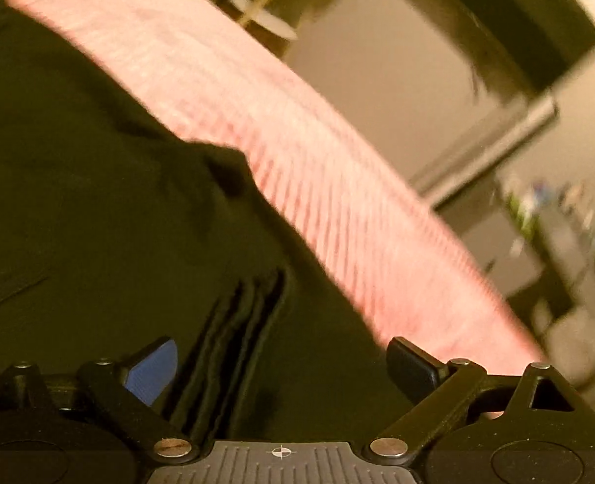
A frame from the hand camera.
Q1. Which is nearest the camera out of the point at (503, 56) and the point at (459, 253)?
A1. point at (459, 253)

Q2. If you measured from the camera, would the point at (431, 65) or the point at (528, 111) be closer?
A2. point at (528, 111)

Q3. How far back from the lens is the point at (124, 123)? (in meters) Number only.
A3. 0.22

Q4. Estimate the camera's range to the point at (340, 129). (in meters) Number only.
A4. 0.52

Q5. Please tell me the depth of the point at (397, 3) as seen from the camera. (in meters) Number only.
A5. 1.46

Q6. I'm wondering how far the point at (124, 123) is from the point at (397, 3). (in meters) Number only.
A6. 1.75

